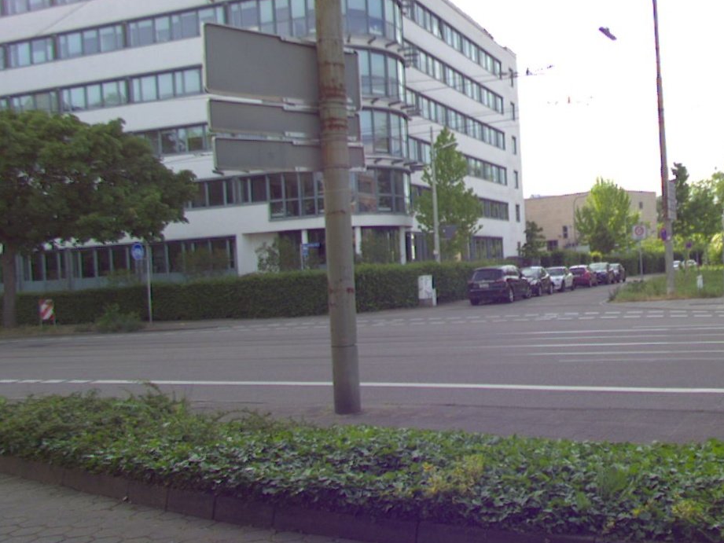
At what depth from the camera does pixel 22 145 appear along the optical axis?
108 feet

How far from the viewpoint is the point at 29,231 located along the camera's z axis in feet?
115

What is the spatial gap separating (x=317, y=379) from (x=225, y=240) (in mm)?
31869

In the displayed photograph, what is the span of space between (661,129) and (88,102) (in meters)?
34.2

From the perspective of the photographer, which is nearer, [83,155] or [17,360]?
[17,360]

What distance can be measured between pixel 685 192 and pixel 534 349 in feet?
81.0

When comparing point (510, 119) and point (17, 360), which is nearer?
point (17, 360)

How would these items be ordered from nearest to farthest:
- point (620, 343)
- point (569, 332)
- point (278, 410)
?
point (278, 410) < point (620, 343) < point (569, 332)

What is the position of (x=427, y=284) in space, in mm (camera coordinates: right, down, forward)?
(2919, 561, 34524)

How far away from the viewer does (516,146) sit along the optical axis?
238ft

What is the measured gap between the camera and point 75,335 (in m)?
33.5

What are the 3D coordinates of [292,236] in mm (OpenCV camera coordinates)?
(-3602, -1844, 43752)

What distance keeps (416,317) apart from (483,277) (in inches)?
174

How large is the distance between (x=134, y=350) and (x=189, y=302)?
38.0ft

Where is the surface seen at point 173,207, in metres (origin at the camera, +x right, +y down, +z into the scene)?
(-7.89, -2.66, 35.73)

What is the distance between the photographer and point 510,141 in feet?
233

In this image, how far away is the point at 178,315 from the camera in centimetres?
3622

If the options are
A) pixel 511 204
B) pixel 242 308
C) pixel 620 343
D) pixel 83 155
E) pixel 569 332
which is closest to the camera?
pixel 620 343

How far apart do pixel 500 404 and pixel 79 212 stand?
27.0 metres

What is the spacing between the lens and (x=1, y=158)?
32.6 m

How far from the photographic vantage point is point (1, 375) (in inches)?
755

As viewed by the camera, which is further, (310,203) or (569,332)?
(310,203)

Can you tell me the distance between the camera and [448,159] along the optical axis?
41.9m
